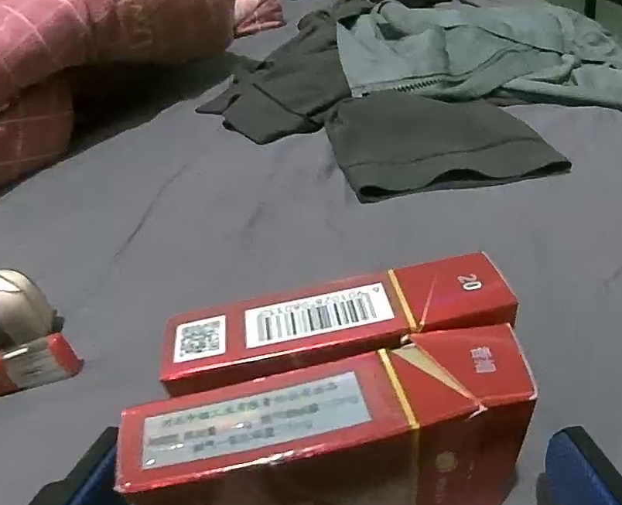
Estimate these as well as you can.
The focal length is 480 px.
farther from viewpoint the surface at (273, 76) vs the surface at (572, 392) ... The surface at (273, 76).
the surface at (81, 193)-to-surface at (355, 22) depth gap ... 9.5cm.
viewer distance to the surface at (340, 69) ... 39.9cm.
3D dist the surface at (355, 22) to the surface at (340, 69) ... 9.9cm.
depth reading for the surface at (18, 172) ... 41.2cm.
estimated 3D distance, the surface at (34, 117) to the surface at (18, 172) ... 5.7cm.
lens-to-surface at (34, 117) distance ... 40.4cm.
